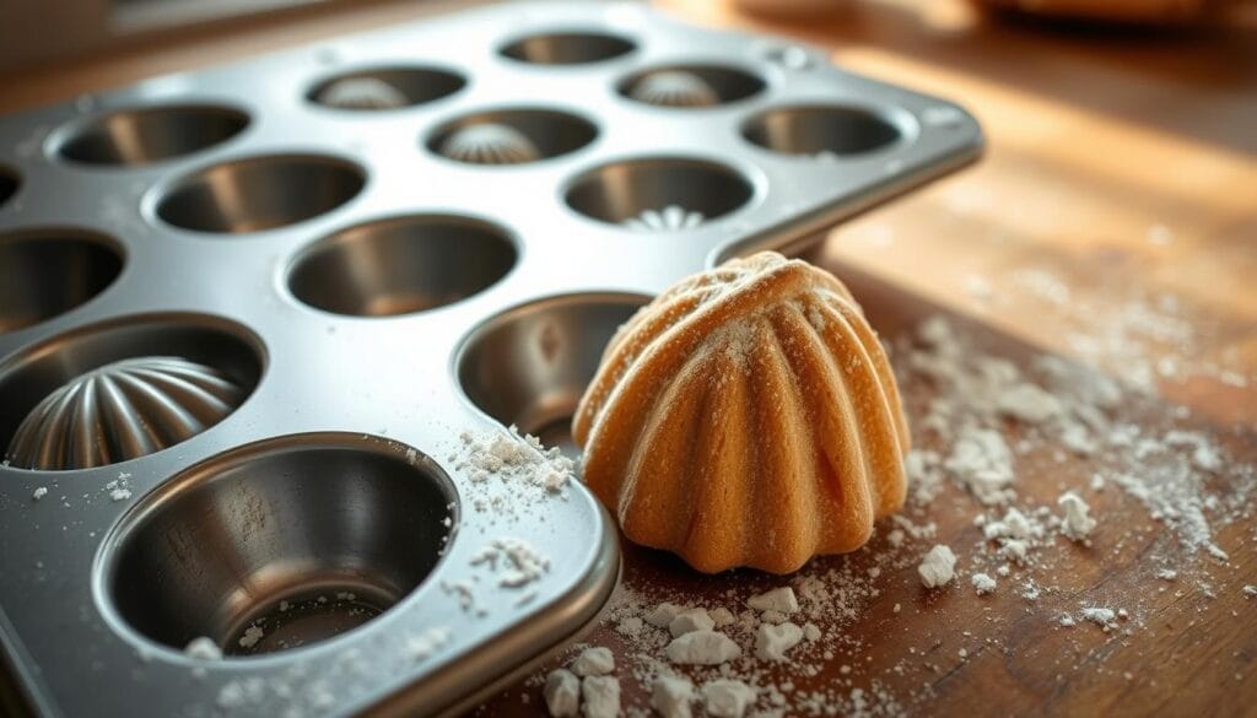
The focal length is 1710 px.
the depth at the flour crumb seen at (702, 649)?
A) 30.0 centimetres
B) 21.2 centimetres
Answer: B
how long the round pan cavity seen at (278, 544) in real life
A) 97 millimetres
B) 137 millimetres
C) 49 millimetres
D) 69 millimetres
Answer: C
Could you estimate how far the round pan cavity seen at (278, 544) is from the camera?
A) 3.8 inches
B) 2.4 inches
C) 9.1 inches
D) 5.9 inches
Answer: C
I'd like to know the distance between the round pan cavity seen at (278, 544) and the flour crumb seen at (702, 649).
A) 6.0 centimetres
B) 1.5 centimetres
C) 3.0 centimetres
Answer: A
